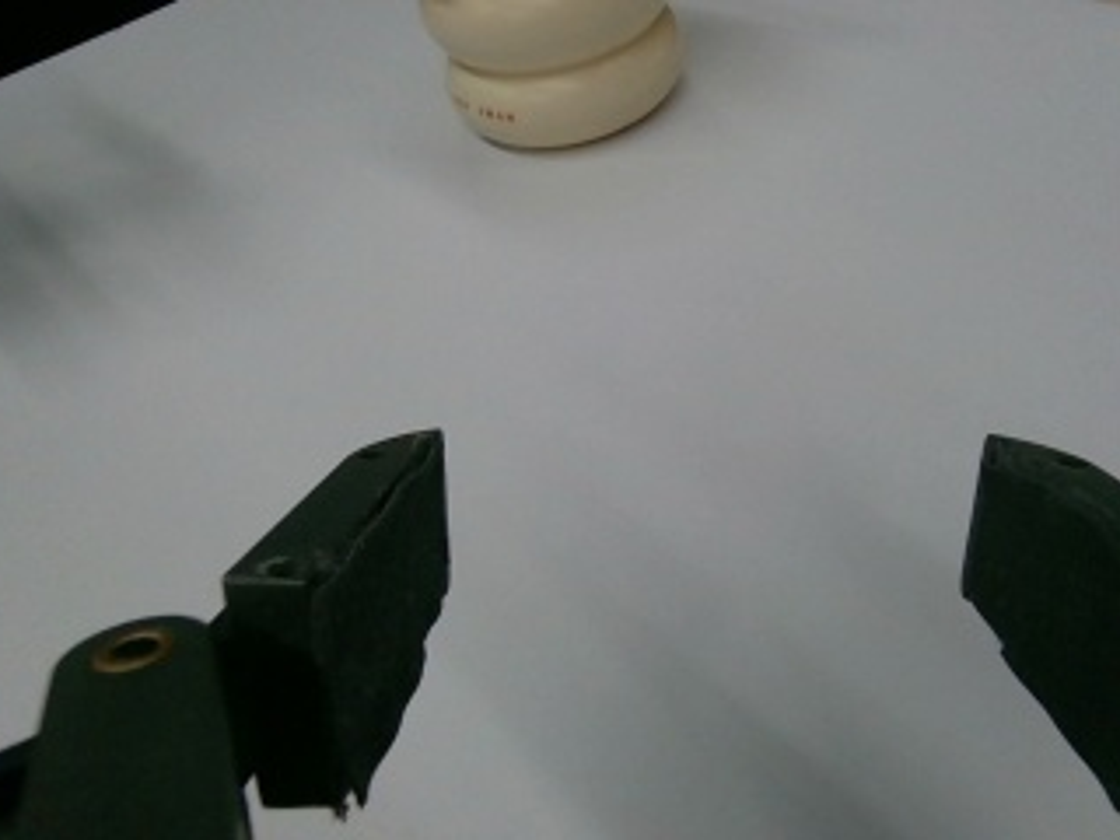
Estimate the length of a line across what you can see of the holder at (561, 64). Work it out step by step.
Real span ≈ 9.2 cm
Edges: (449, 75), (677, 75)
Apparent span = 677 - 449 = 228 px
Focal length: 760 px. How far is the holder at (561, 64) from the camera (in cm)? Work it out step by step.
Distance from the camera = focal length · real span / apparent span = 760 · 9.2 / 228 = 30.7 cm
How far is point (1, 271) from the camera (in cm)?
33.2
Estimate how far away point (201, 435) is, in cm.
24.7
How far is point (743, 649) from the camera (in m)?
0.172
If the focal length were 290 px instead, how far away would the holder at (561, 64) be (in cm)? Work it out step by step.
Distance from the camera = focal length · real span / apparent span = 290 · 9.2 / 228 = 11.7 cm
